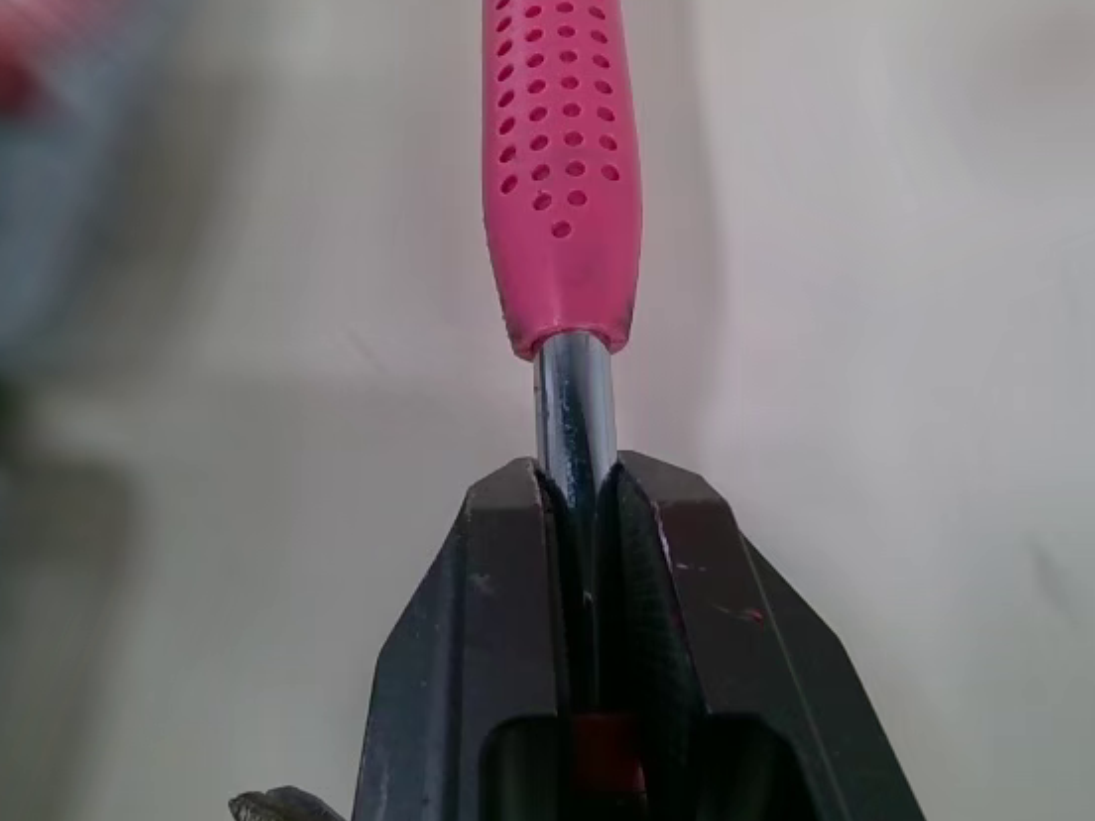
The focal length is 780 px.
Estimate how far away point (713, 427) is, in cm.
11.6
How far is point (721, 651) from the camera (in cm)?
6.1
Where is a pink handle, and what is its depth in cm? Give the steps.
Location: (560, 139)
Edges: (485, 150), (635, 150)
Span in pixels = 635 - 485 = 150 px
Actual span ~ 2.1 cm
Distance = focal length * actual span / span in pixels = 780 * 2.1 / 150 = 10.9 cm
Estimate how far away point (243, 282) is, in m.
0.13
